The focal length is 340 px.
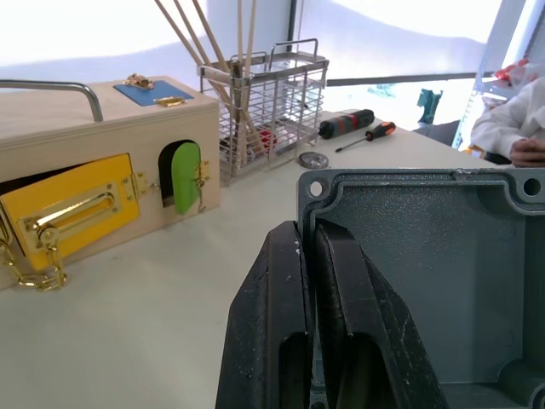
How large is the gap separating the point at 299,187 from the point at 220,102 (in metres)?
0.347

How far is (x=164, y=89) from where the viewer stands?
0.360 metres

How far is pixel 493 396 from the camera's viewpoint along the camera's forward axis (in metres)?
0.104

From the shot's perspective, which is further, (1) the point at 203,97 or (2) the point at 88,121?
(1) the point at 203,97

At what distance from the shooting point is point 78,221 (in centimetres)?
28.6

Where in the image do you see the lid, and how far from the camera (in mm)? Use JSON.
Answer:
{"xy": [425, 248], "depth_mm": 107}

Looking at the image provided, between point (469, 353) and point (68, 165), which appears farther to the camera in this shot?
point (68, 165)

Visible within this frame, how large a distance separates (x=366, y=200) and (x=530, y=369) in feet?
0.246

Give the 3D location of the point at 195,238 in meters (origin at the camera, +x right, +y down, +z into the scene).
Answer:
(-0.083, 0.039, 0.368)

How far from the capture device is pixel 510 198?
97mm

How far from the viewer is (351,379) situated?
0.060 metres

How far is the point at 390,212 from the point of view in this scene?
0.105 meters

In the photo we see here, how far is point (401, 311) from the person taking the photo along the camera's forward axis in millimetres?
64

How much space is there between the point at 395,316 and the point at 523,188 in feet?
0.212

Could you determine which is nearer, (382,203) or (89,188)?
(382,203)

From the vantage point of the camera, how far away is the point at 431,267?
10.8 centimetres

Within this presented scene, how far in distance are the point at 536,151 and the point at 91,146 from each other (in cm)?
92.0

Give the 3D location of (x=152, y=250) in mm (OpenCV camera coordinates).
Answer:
(-123, 49, 346)
